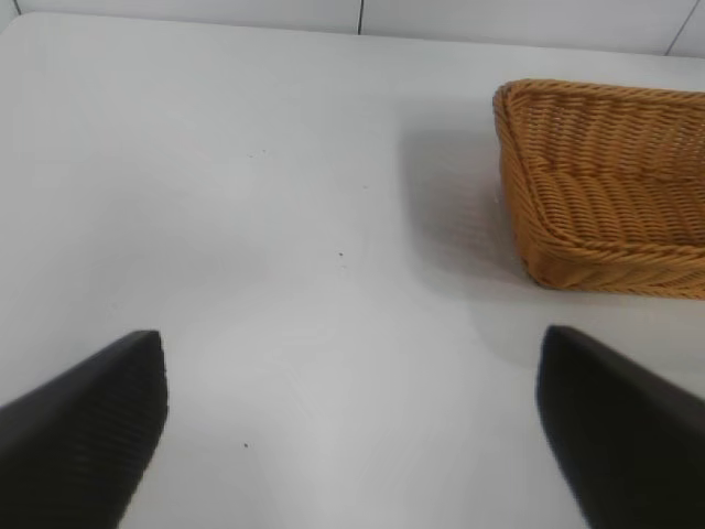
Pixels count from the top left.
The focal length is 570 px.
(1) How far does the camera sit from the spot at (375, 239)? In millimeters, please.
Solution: The spot at (375, 239) sits about 479 mm away.
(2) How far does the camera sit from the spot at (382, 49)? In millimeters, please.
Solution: The spot at (382, 49) sits about 665 mm away.
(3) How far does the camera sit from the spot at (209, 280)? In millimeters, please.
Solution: The spot at (209, 280) sits about 439 mm away.
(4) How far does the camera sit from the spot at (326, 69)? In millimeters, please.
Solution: The spot at (326, 69) sits about 627 mm away.
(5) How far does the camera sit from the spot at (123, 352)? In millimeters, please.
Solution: The spot at (123, 352) sits about 104 mm away.
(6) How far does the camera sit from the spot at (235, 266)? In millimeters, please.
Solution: The spot at (235, 266) sits about 449 mm away.
